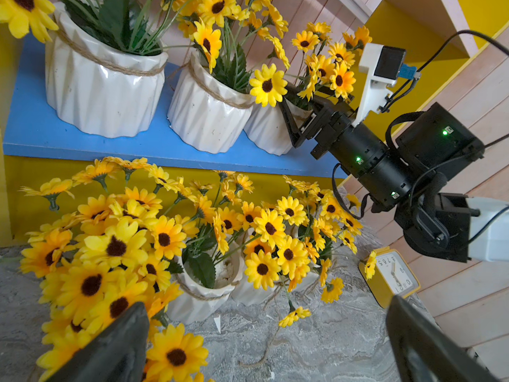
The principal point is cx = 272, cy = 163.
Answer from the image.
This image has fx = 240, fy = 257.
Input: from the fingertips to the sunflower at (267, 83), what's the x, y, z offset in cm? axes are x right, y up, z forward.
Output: (0.0, 13.2, 14.4)
